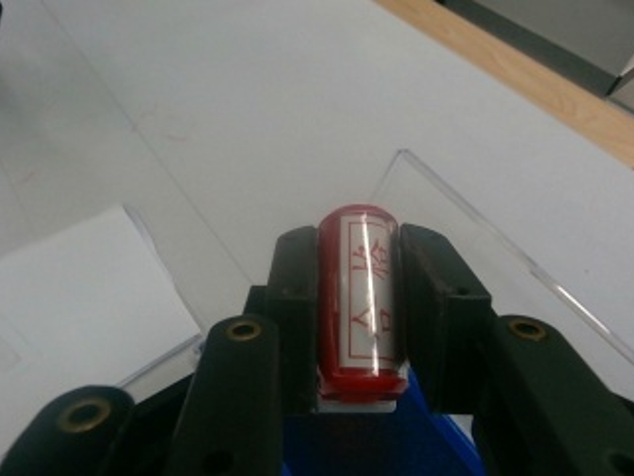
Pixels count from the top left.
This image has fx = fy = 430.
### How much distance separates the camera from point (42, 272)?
approx. 24.8 centimetres

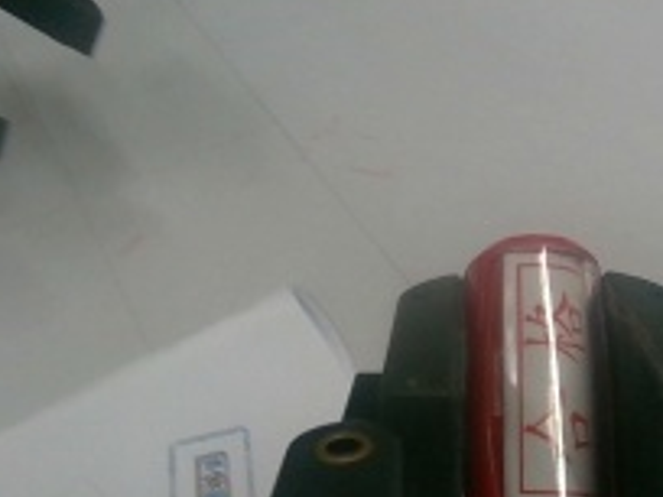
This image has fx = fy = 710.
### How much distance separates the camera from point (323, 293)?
approx. 26.8 centimetres

